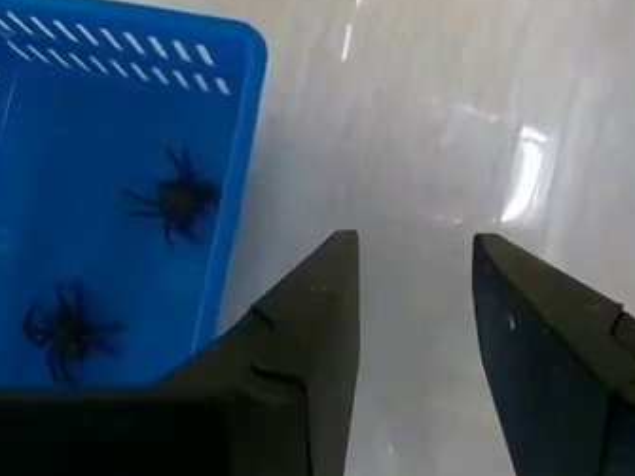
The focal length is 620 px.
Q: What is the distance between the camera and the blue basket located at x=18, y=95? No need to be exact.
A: Somewhere near 216 mm.
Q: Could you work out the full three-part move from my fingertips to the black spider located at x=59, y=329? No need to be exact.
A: That's 115 mm left, 74 mm down and 80 mm forward.
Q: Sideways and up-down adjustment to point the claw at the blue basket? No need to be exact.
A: Jog 132 mm left and 1 mm up.
